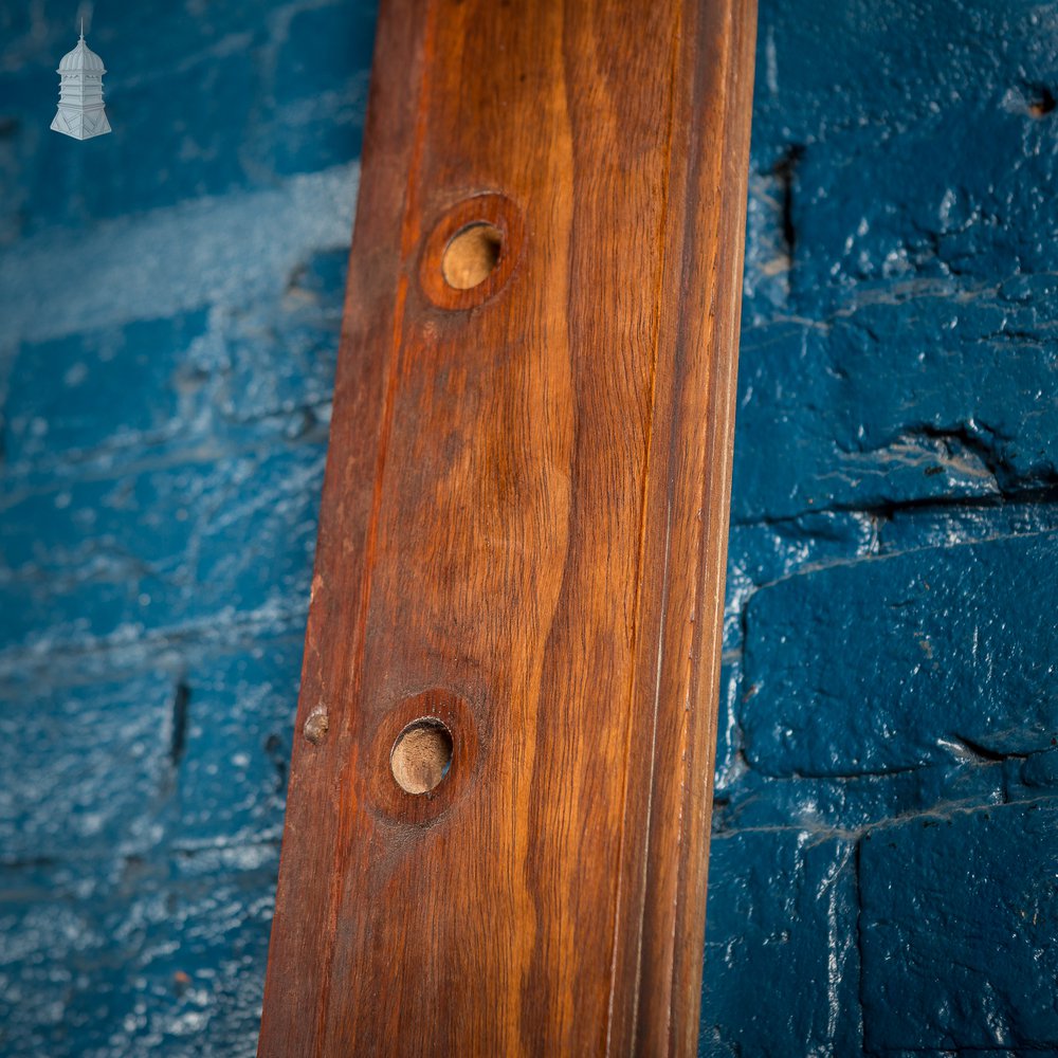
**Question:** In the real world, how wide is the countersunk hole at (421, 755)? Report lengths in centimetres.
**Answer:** about 2.1 centimeters

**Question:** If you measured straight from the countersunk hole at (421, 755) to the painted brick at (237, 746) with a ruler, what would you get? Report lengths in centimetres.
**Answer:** about 15.0 centimeters

